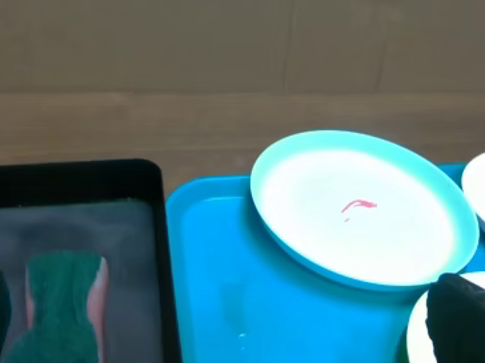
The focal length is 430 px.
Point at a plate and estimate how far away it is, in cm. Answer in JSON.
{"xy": [368, 216], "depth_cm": 36.8}
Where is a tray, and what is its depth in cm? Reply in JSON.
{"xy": [273, 322], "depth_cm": 28.5}
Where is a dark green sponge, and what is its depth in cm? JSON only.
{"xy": [53, 351], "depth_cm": 23.2}
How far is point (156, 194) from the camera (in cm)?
36.7
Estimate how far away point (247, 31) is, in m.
0.591
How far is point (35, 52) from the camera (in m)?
0.578
